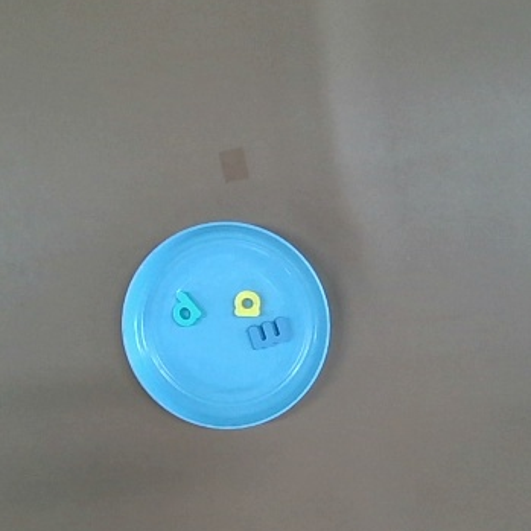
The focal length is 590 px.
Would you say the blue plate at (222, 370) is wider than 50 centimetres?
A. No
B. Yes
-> A. No
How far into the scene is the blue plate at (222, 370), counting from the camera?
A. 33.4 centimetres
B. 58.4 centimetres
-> B. 58.4 centimetres
